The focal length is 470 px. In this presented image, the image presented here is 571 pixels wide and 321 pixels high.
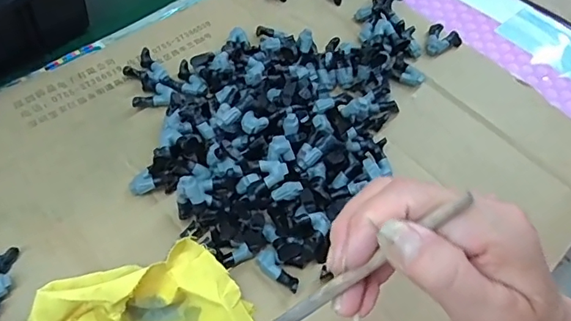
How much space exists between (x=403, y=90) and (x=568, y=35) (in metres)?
0.235

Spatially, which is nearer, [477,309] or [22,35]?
[477,309]

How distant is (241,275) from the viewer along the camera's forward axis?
0.374 meters

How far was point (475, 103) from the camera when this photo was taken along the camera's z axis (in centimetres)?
48.0

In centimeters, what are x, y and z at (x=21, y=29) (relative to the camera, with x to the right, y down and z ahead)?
(-25.0, -12.4, 42.9)

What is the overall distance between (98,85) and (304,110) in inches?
8.09

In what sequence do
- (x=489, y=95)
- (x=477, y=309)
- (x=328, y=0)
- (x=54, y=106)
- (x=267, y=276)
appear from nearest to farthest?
(x=477, y=309) → (x=267, y=276) → (x=54, y=106) → (x=489, y=95) → (x=328, y=0)

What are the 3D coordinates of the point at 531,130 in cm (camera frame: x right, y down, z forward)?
(24.1, -3.0, 46.9)

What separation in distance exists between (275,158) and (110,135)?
15.8cm

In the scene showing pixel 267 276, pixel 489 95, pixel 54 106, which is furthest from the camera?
pixel 489 95

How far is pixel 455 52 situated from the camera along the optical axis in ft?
1.701

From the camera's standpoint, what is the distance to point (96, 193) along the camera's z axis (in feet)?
1.287

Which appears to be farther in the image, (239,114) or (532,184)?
(532,184)

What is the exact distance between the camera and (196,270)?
13.19 inches

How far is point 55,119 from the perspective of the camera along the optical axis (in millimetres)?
425

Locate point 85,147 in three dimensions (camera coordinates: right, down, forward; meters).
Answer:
(-0.179, -0.012, 0.411)

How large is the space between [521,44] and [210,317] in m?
0.458

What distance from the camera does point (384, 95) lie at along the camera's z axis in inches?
18.24

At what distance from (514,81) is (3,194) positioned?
0.501 meters

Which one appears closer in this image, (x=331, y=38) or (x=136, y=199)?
(x=136, y=199)

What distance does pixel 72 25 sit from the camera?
1.573ft

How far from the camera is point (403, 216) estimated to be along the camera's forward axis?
20.3 centimetres

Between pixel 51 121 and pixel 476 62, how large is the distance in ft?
1.445
